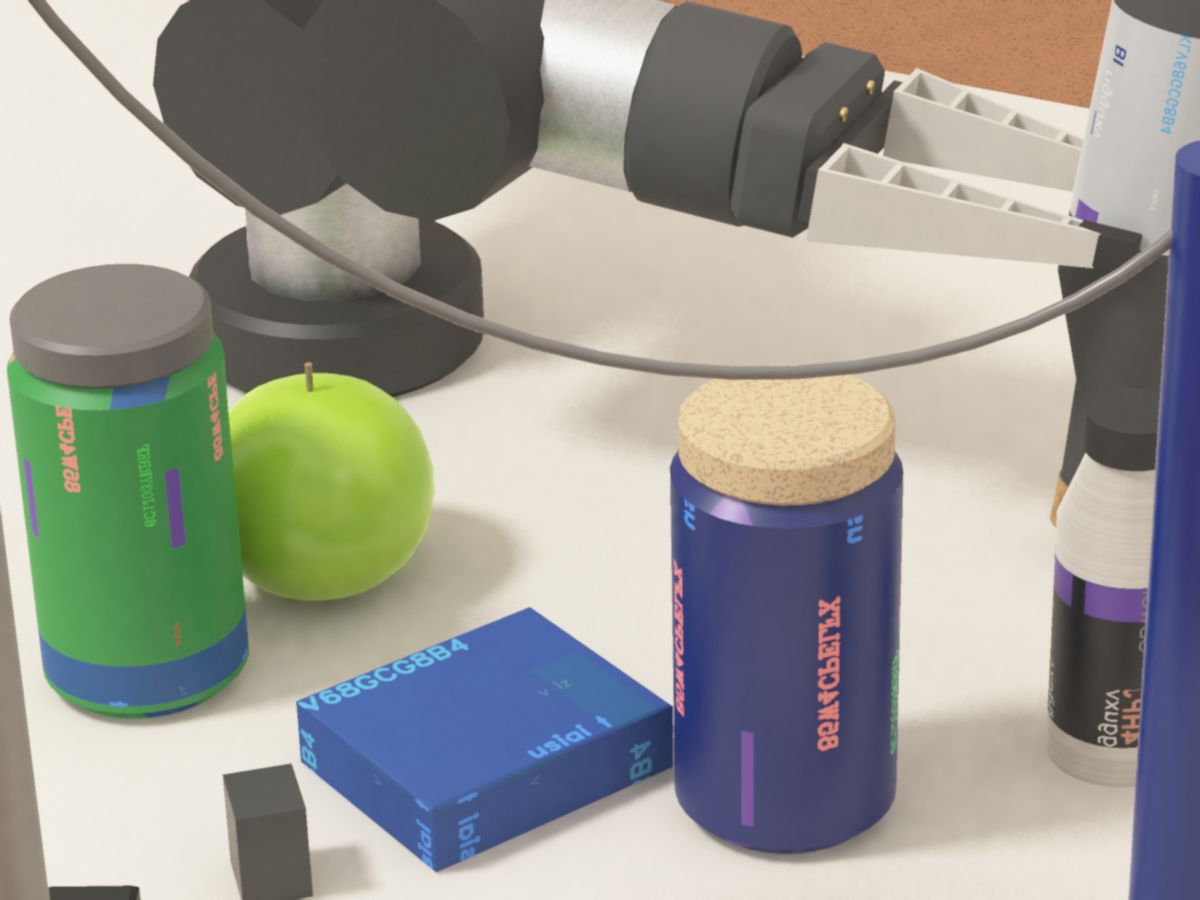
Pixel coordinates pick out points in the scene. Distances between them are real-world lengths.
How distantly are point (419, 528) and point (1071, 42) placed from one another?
228.5 centimetres

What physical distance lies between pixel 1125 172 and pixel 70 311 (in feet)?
1.14

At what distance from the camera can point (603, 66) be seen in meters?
1.17

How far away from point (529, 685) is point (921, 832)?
13.5 cm

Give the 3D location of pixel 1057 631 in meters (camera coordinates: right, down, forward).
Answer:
(0.145, 0.057, 1.070)

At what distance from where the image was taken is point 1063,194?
58.16 inches

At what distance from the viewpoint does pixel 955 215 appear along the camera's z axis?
3.673 ft

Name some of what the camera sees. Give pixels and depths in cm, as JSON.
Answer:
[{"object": "box", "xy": [484, 737], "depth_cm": 106.9}, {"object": "bottle", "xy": [1103, 592], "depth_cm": 104.7}]

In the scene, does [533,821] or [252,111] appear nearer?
[533,821]

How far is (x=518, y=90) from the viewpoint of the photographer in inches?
45.73

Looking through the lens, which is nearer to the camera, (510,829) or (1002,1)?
(510,829)

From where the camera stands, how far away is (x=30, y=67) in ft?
5.36

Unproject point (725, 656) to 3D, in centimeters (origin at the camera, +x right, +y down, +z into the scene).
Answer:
(3.8, 6.2, 101.7)

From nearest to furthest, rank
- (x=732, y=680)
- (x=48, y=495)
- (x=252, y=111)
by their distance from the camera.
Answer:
(x=732, y=680) → (x=48, y=495) → (x=252, y=111)

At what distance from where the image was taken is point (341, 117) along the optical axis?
119.5 cm

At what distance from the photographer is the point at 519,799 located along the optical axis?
1057mm

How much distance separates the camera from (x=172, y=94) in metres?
1.29

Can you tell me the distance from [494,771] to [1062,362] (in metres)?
0.38
